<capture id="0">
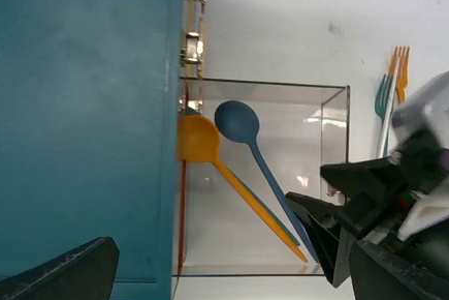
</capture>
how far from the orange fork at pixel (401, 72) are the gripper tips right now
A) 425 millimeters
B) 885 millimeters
A
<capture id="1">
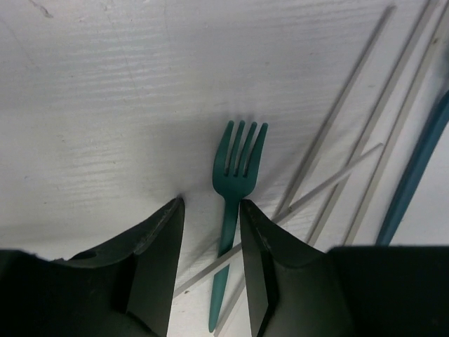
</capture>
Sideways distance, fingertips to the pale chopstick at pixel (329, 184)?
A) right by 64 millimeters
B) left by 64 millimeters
A
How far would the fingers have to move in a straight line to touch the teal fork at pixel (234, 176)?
21 millimeters.
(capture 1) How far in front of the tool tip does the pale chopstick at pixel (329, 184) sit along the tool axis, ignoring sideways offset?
8 millimeters.
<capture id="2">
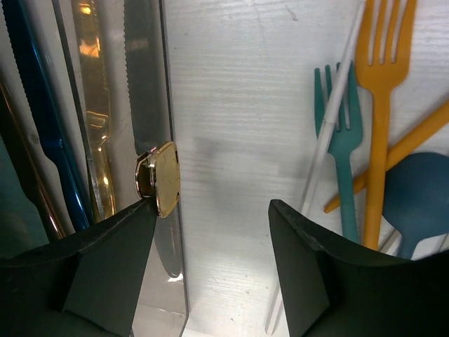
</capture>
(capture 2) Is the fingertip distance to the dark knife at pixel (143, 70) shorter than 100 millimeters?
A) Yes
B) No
A
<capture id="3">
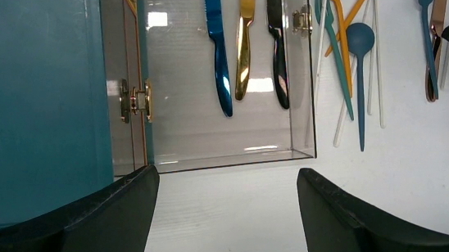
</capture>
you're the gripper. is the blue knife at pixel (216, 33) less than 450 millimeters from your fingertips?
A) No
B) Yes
B
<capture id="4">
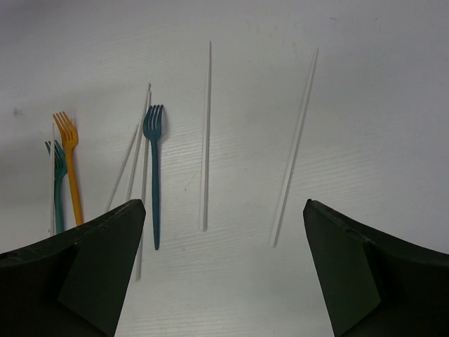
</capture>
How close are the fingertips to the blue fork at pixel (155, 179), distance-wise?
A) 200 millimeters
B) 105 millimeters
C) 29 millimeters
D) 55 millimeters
A
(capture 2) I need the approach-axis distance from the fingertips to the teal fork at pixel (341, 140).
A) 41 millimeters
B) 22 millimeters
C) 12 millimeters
B
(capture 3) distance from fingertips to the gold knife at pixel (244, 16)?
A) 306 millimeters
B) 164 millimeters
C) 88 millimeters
A
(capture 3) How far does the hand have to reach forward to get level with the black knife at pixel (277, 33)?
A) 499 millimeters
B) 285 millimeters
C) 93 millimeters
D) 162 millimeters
B
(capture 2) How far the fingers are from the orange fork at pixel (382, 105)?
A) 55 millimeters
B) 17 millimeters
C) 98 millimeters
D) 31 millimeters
C
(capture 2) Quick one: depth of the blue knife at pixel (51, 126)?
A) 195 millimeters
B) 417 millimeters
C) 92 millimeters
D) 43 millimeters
A
